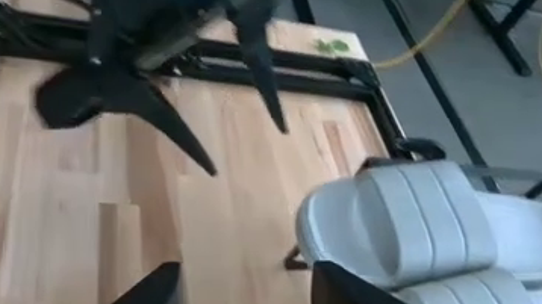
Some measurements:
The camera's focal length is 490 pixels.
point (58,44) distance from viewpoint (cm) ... 61
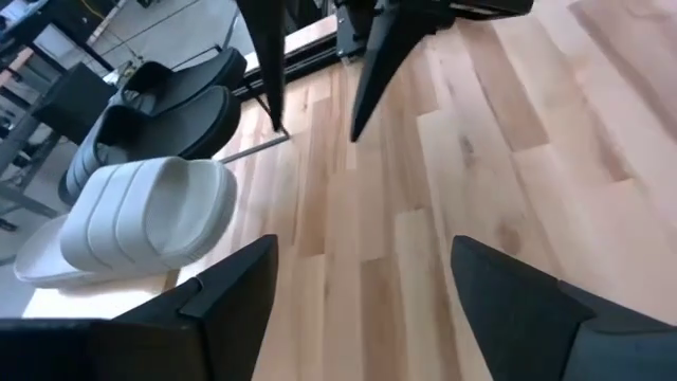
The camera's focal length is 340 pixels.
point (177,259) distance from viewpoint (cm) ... 26
